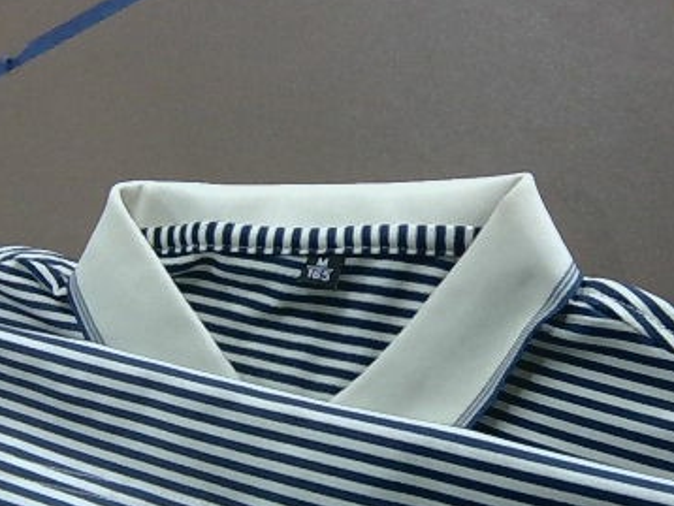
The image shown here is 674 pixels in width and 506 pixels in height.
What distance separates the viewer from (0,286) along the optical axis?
10.66 inches

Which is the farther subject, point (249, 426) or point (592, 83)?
point (592, 83)

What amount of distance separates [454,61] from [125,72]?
0.15m

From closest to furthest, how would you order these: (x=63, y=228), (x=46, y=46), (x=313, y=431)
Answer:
(x=313, y=431), (x=63, y=228), (x=46, y=46)

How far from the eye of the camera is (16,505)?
0.704ft

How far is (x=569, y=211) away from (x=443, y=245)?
0.08m

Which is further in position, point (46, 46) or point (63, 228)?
point (46, 46)

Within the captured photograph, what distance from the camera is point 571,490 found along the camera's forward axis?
0.616 feet

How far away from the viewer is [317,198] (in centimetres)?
26.1

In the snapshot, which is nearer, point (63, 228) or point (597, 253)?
point (597, 253)

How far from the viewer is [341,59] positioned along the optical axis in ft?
1.16

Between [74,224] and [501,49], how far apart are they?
0.613ft

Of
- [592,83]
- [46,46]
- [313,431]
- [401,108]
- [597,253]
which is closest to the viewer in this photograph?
[313,431]

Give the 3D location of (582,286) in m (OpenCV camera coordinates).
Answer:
(0.067, 0.009, 0.232)

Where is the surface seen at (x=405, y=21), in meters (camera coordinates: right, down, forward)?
(0.028, -0.093, 0.351)

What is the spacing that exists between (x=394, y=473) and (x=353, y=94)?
187 millimetres

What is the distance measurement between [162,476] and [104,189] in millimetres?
185

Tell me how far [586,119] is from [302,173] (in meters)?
0.11

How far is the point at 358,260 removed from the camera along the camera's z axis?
0.25 meters

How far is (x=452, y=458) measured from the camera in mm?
196

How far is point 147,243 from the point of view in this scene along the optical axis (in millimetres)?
259

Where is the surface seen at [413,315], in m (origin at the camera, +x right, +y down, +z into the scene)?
(0.021, 0.017, 0.241)

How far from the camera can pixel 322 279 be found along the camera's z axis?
25.3 centimetres
